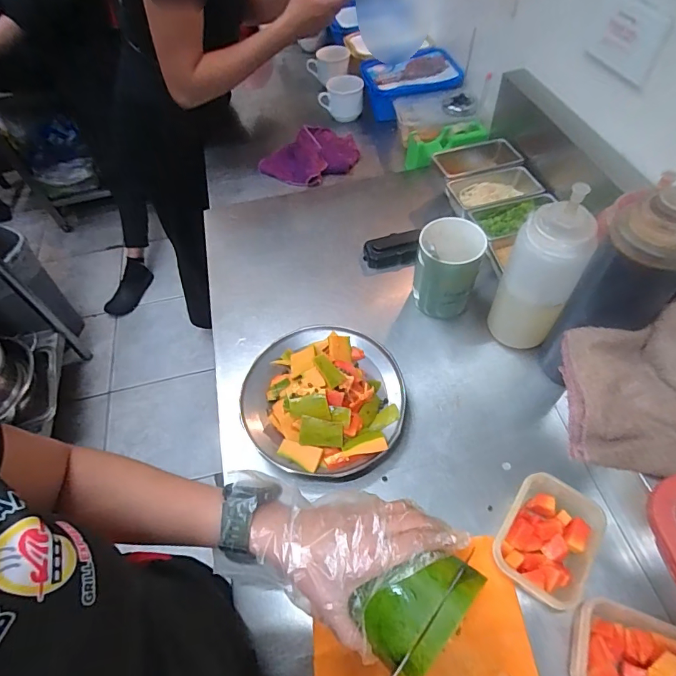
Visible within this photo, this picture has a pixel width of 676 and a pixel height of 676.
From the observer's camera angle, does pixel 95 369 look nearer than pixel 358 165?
No

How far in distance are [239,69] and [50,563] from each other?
824mm

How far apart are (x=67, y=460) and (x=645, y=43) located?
2.517ft

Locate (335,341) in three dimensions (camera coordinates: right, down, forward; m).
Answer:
(-0.004, 0.005, 0.584)

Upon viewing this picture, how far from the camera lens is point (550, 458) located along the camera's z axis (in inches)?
19.50

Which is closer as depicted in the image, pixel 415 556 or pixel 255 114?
pixel 415 556

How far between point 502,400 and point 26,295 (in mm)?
1479

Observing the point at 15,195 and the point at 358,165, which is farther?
the point at 15,195

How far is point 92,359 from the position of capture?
1.606 metres

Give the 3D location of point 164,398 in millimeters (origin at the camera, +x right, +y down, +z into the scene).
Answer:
(-607, 211, 1502)

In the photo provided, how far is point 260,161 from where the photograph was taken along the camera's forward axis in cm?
88.8

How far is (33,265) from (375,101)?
1172 mm

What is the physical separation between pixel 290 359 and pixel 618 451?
1.230ft

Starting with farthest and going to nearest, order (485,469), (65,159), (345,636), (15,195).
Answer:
(15,195) > (65,159) > (485,469) > (345,636)

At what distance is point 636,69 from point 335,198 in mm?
470

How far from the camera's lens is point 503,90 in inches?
30.62

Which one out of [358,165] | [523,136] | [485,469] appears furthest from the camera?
[358,165]

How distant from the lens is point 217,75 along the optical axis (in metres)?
0.784

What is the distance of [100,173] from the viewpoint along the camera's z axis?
1.776m

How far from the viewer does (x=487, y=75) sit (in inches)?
32.09

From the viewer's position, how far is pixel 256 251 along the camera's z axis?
71.9 centimetres

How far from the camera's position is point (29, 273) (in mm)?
1357

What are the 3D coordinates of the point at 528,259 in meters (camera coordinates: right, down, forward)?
(0.213, -0.088, 0.481)
